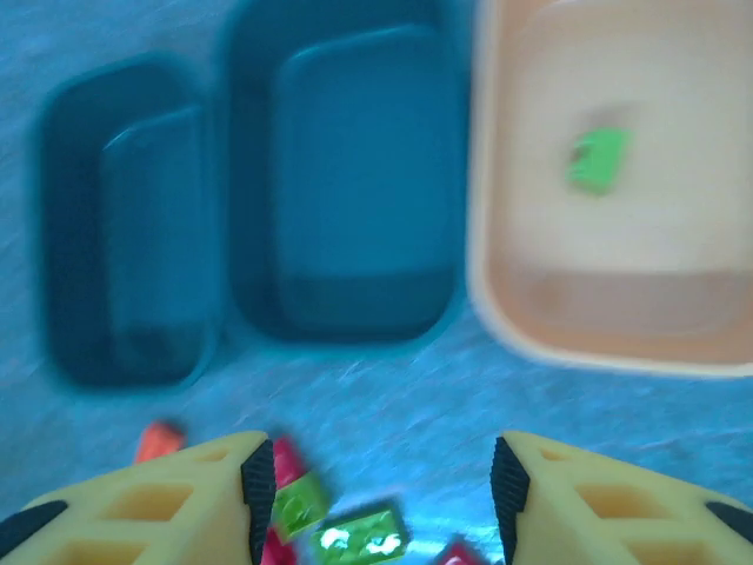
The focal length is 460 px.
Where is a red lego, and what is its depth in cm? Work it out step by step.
Position in the image: (288, 465)
Opposite edges: (274, 444), (292, 481)
Size in pixels = sqrt((292 - 274)^2 + (481 - 444)^2) = 41 px
Physical size ≈ 2.9 cm
Depth = focal length * physical size / size in pixels = 460 * 2.9 / 41 = 32.5 cm
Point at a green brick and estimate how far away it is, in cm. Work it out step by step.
Position in the image: (301, 505)
Opposite edges: (286, 486), (309, 526)
Size in pixels = sqrt((309 - 286)^2 + (526 - 486)^2) = 46 px
Physical size ≈ 3.2 cm
Depth = focal length * physical size / size in pixels = 460 * 3.2 / 46 = 32.0 cm
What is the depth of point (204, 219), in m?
0.38
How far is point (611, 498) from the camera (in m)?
0.07
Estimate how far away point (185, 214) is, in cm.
38.9
